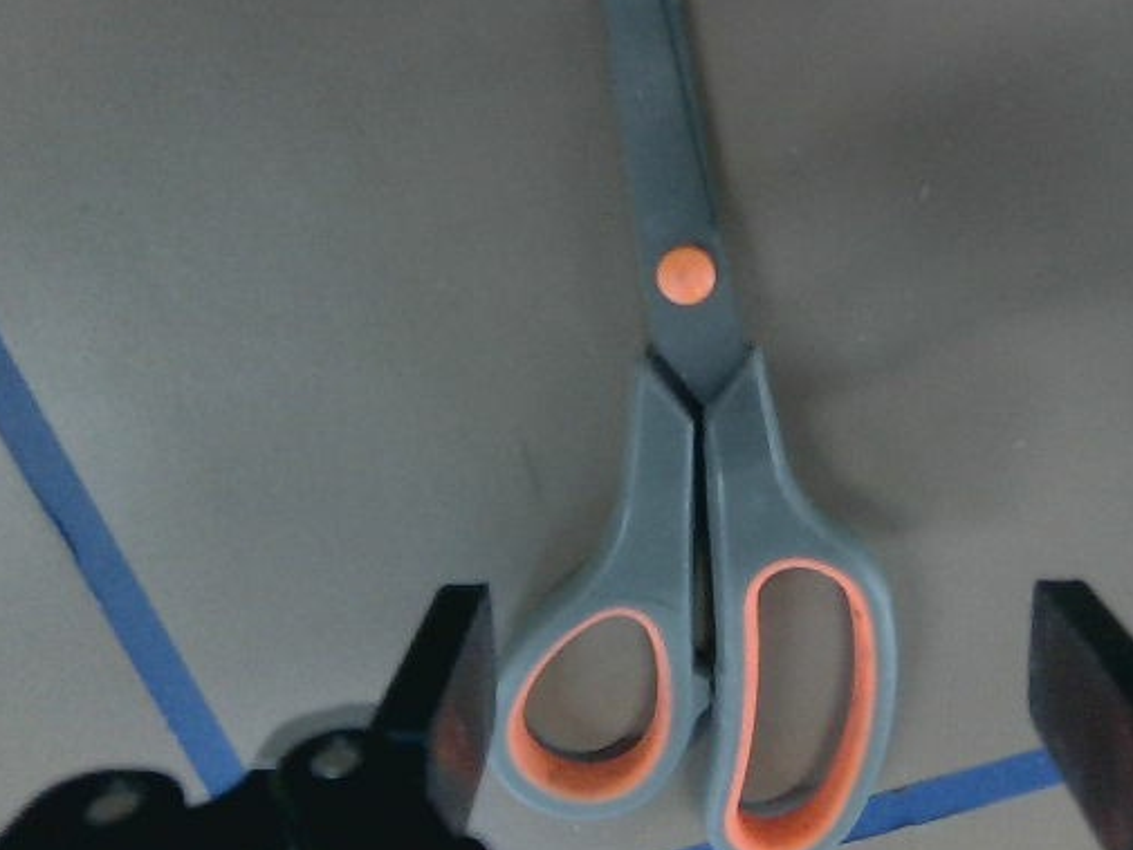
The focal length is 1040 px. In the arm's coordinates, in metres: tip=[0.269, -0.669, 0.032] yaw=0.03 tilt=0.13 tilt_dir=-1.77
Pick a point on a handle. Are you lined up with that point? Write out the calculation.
Handle: at (768, 530)
Going straight down, the gripper lands at: (748, 593)
Offset right in the image ~ 0.003 m
Offset up in the image ~ 0.012 m
Image right, in the arm's axes = (cos(yaw), sin(yaw)) = (cos(0.03), sin(0.03)) = (1.000, 0.030)
Image up, in the arm's axes = (-sin(yaw), cos(yaw)) = (-0.030, 1.000)
Move = offset right * image right + offset up * image up = 0.003 * (1.000, 0.030) + 0.012 * (-0.030, 1.000) = (0.003, 0.012) m
Goal = tip + move = (0.269, -0.669) + (0.003, 0.012) = (0.272, -0.657) m
Distance to move = sqrt(0.003**2 + 0.012**2) = 0.012 m
Lined up (within 0.02 m)? 0.012 < 0.02, so yes
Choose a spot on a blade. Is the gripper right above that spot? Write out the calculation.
Blade: at (698, 339)
Going straight down, the gripper lands at: (748, 593)
Offset right in the image ~ -0.009 m
Offset up in the image ~ 0.047 m
Image right, in the arm's axes = (cos(yaw), sin(yaw)) = (cos(0.03), sin(0.03)) = (1.000, 0.030)
Image up, in the arm's axes = (-sin(yaw), cos(yaw)) = (-0.030, 1.000)
Move = offset right * image right + offset up * image up = -0.009 * (1.000, 0.030) + 0.047 * (-0.030, 1.000) = (-0.010, 0.047) m
Goal = tip + move = (0.269, -0.669) + (-0.010, 0.047) = (0.259, -0.622) m
Distance to move = sqrt((-0.010)**2 + 0.047**2) = 0.048 m
Lined up (within 0.02 m)? 0.048 >= 0.02, so no
